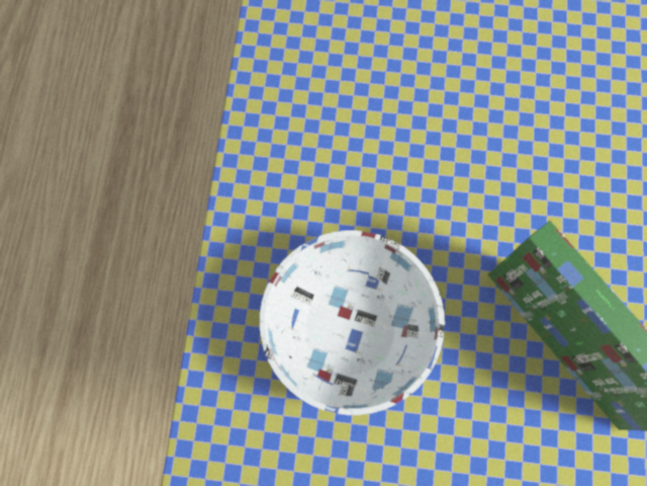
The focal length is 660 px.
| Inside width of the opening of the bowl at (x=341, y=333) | 148 mm |
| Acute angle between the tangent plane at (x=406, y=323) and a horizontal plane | 43 deg |
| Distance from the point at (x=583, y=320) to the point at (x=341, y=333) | 216 mm |
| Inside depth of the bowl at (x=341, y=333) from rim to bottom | 62 mm |
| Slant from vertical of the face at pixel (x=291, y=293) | 36 deg |
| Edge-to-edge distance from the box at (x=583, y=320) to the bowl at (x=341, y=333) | 65 mm |
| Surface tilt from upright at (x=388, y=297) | 52 deg |
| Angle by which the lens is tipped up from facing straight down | 15 deg |
